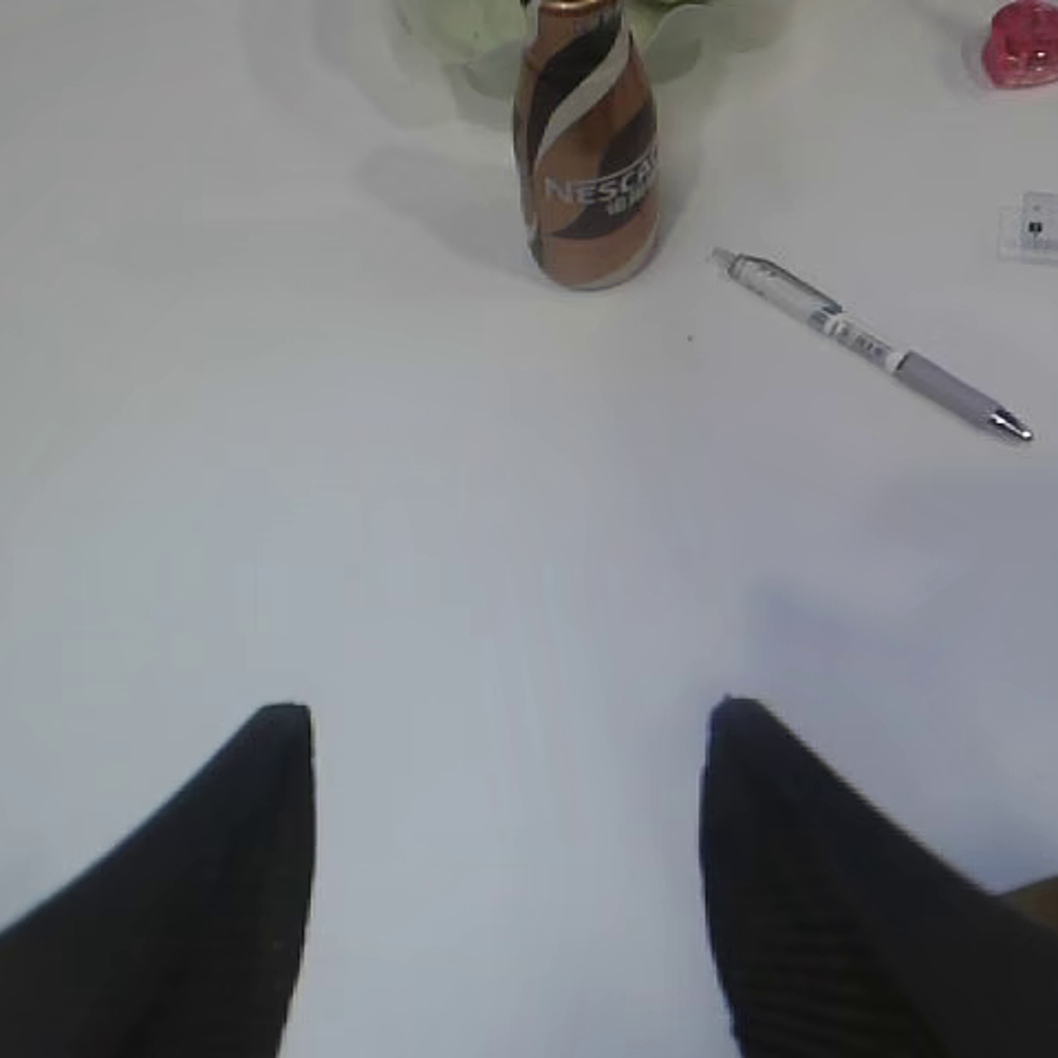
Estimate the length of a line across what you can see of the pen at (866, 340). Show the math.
Physical span ≈ 14.8 cm
Edge pixels: (718, 250), (1030, 440)
Span in the image = sqrt((1030 - 718)^2 + (440 - 250)^2) = 365 px
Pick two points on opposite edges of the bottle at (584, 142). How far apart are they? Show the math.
Physical span ≈ 5.4 cm
Edge pixels: (514, 145), (655, 141)
Span in the image = sqrt((655 - 514)^2 + (145 - 141)^2) = 141 px
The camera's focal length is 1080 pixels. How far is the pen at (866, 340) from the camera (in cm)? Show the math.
Depth = focal length * physical span / span in the image = 1080 * 14.8 / 365 = 43.8 cm
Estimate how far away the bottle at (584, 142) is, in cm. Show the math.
Depth = focal length * physical span / span in the image = 1080 * 5.4 / 141 = 41.4 cm
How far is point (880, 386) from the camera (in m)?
0.43
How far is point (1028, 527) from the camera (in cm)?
39.2
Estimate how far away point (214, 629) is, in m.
0.42
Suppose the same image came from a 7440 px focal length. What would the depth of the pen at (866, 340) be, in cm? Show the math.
Depth = focal length * physical span / span in the image = 7440 * 14.8 / 365 = 301.7 cm
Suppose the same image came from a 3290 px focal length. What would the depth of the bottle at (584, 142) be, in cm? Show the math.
Depth = focal length * physical span / span in the image = 3290 * 5.4 / 141 = 126.0 cm
